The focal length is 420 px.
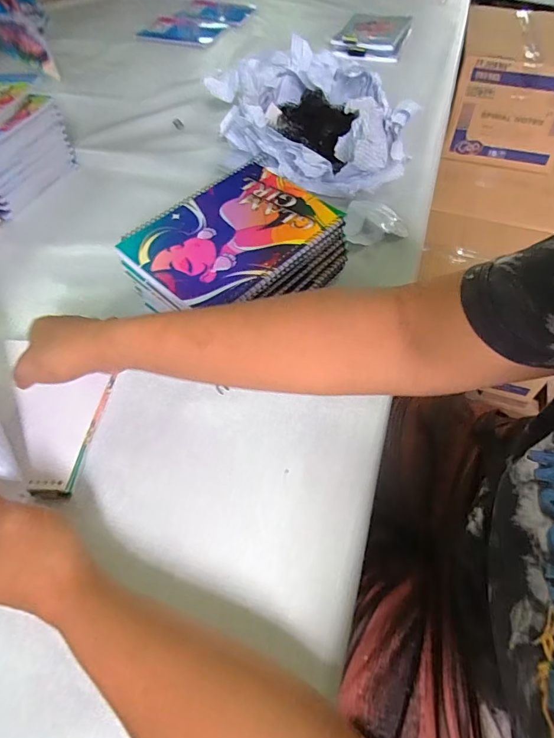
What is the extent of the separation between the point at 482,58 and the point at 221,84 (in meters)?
0.753

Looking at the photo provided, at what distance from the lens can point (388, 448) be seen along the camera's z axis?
1.868 feet

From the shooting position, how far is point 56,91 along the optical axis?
2.649ft

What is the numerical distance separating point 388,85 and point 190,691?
3.729 ft

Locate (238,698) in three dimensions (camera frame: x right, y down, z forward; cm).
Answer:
(-1.8, 18.2, 27.5)

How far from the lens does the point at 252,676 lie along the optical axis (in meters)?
0.283

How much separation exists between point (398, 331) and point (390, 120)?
45.7cm

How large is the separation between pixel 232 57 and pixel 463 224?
0.750 meters

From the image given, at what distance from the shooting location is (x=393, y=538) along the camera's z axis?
21.61 inches

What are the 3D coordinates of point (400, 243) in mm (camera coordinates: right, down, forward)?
(166, -171, 526)

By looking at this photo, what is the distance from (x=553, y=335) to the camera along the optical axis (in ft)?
0.672

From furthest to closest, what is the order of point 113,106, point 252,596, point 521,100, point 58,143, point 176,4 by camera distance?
point 176,4 > point 521,100 > point 113,106 > point 58,143 > point 252,596

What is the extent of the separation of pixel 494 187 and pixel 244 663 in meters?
1.294

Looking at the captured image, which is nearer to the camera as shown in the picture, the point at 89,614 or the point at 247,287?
the point at 89,614

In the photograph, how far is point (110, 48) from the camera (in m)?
0.998

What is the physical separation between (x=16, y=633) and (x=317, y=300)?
0.318 m

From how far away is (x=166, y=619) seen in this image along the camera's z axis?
0.310m

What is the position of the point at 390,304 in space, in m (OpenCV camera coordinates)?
(0.076, -0.045, 0.267)

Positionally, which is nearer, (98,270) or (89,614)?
(89,614)

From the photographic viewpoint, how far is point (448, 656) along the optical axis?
0.397 meters

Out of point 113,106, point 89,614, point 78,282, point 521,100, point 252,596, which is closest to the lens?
point 89,614

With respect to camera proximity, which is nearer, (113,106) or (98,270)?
(98,270)

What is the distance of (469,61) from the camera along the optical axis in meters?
0.942
